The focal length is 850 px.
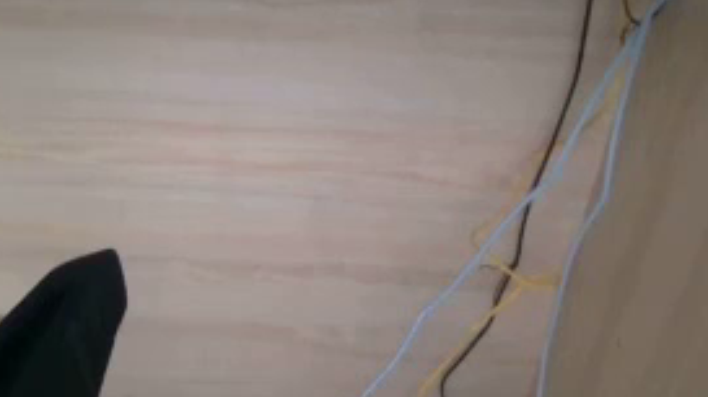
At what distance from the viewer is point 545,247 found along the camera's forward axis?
3.290 ft

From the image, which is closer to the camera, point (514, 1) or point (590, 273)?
point (514, 1)

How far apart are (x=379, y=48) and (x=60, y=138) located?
0.344 meters

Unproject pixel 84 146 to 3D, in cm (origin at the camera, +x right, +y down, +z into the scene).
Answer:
(-27.7, -5.0, 92.9)

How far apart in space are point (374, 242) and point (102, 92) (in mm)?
336

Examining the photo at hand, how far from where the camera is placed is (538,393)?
3.584 ft

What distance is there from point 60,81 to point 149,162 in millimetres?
119

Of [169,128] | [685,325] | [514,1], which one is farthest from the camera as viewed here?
[169,128]

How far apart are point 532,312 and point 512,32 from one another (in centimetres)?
38.1

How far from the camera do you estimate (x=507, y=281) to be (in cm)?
103.8

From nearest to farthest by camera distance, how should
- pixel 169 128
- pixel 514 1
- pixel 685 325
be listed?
pixel 685 325, pixel 514 1, pixel 169 128

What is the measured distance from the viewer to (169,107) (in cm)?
89.9

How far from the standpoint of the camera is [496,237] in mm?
991

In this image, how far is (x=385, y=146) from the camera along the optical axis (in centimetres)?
92.5

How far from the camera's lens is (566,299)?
3.329ft

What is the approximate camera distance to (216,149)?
0.931 m

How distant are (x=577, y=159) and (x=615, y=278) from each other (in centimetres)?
14.3

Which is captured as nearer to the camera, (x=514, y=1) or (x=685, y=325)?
(x=685, y=325)

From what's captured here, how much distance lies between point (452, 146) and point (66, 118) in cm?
39.6

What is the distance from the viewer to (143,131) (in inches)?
36.11

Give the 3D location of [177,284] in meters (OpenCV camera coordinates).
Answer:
(-0.209, 0.107, 1.050)

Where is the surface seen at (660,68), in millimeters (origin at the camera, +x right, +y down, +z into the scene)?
(276, -114, 779)

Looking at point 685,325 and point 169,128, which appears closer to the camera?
point 685,325
